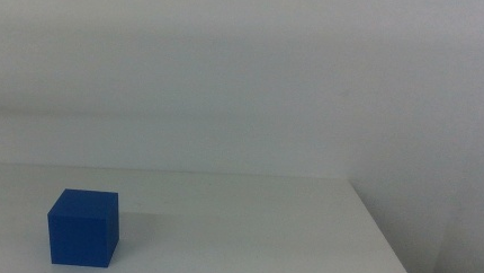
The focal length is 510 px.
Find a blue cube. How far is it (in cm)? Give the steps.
Location: (83, 228)
Opposite edges: (80, 266), (85, 190)
Size in the image = sqrt((85 - 80)^2 + (266 - 190)^2) = 76 px
Physical size: about 6.9 cm
Depth = focal length * physical size / size in the image = 510 * 6.9 / 76 = 46.3 cm
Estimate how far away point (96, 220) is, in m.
0.43
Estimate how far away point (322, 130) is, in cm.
62.7
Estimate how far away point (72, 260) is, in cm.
45.1
